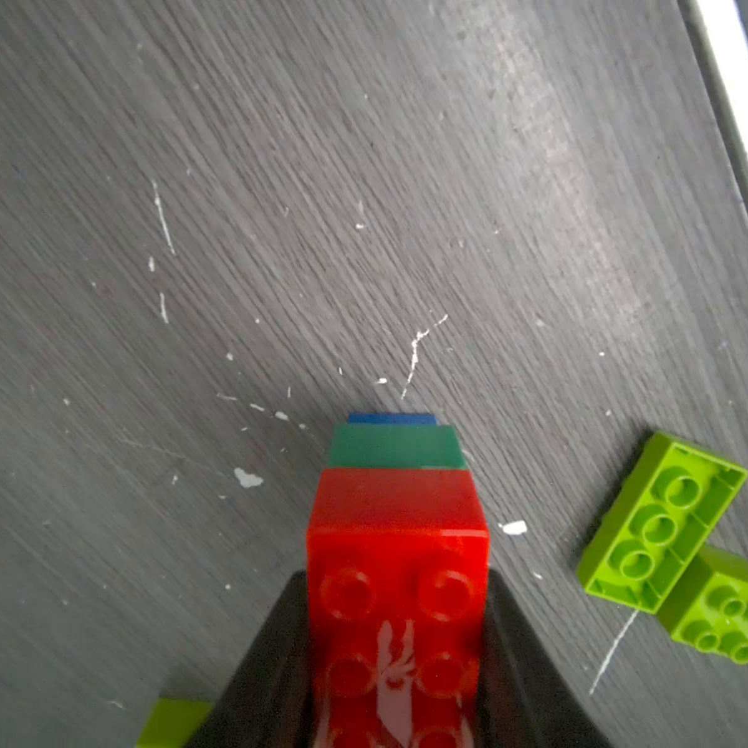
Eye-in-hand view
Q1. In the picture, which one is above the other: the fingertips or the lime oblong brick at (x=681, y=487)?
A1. the lime oblong brick at (x=681, y=487)

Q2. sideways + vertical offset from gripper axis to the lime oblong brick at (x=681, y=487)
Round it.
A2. right 11cm; down 2cm

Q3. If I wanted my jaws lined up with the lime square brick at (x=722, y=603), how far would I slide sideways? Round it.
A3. right 12cm

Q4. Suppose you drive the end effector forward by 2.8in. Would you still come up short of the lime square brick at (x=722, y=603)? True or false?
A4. false

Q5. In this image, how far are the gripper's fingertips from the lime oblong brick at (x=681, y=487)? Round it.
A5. approximately 12cm

